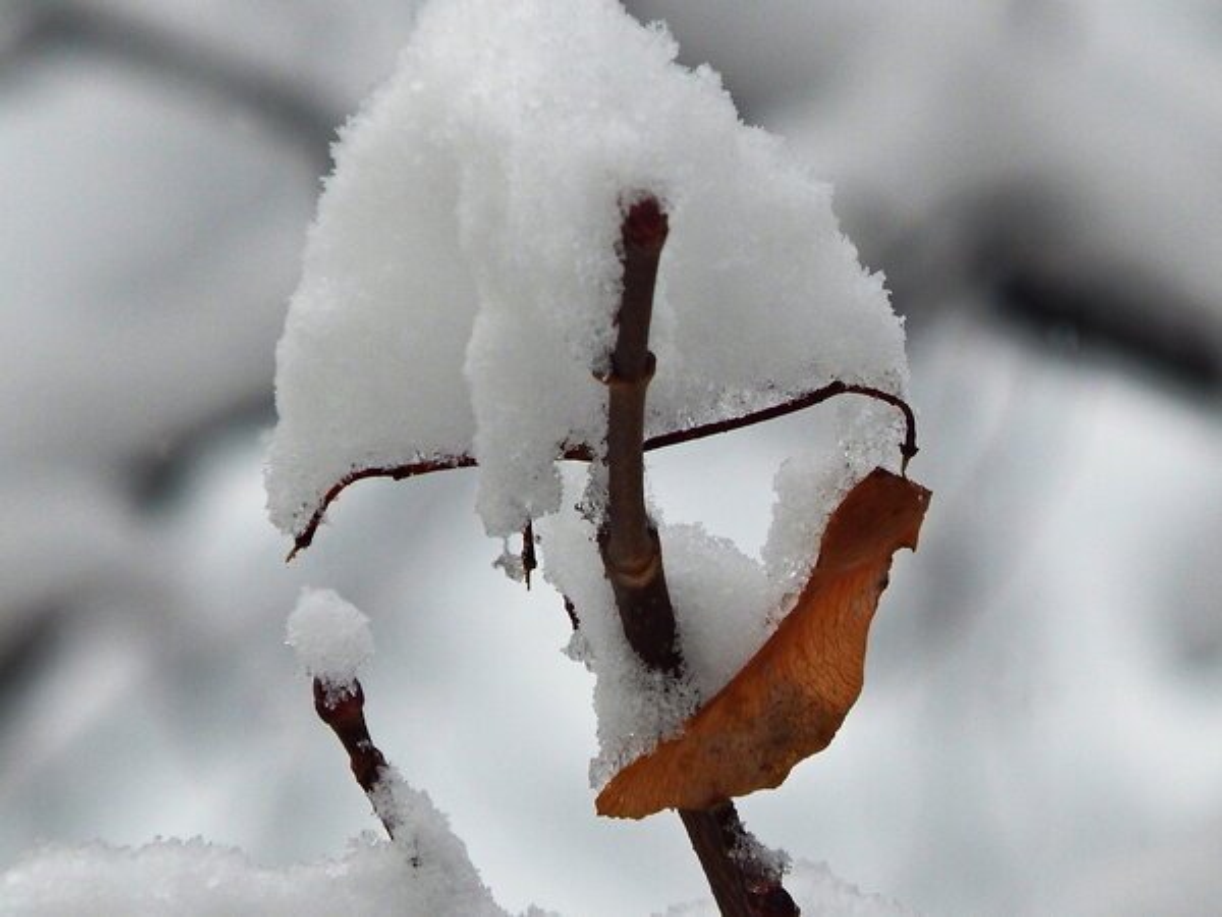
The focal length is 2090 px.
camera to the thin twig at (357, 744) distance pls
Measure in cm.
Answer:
16.2 cm
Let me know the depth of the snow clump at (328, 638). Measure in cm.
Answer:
15.7 cm
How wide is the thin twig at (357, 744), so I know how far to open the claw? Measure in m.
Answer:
0.002 m
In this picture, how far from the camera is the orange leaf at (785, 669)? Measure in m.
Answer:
0.141 m
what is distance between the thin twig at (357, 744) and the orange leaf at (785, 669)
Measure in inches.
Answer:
1.5 in
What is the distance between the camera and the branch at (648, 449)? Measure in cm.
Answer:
14.3 cm
